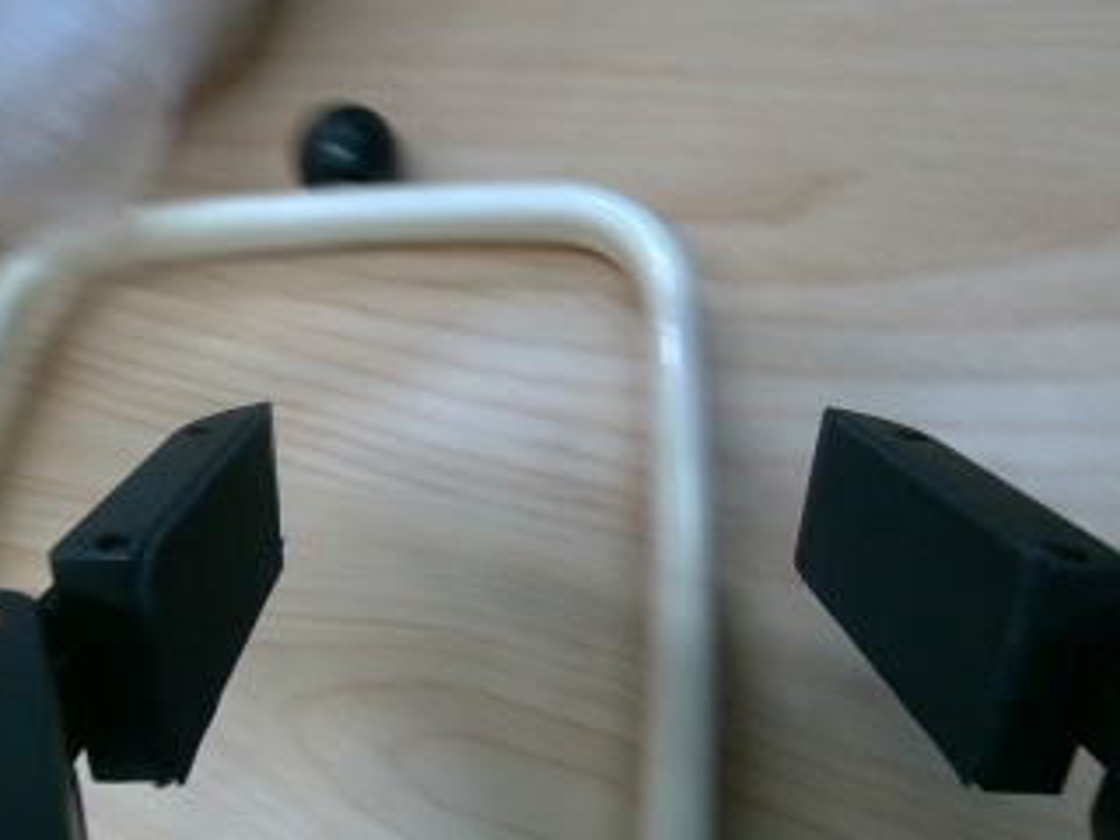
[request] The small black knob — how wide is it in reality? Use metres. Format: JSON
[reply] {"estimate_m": 0.022}
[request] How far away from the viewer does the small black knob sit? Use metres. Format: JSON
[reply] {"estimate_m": 0.169}
